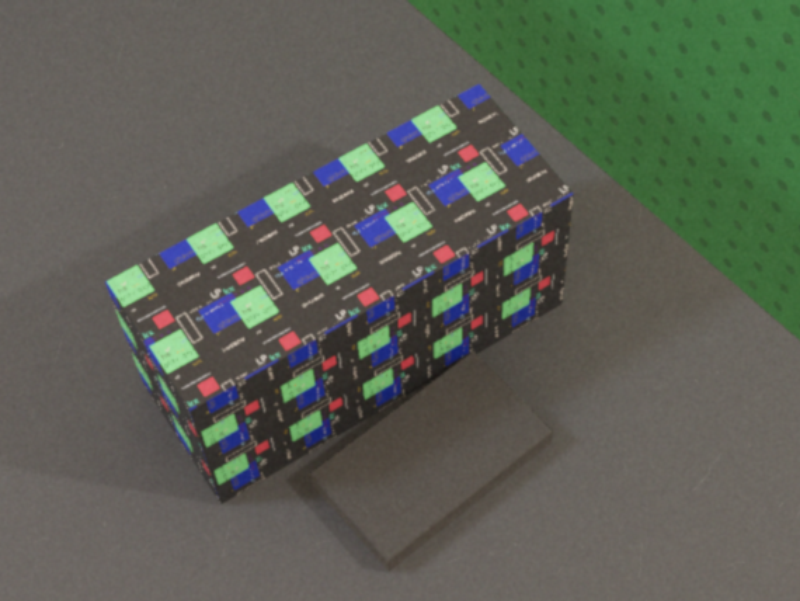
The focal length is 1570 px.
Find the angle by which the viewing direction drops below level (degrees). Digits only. 59
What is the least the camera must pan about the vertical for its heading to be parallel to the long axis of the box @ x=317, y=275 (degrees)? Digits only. 61
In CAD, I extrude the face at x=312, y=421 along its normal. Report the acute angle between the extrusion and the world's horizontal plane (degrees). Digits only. 0
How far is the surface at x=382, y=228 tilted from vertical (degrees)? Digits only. 90
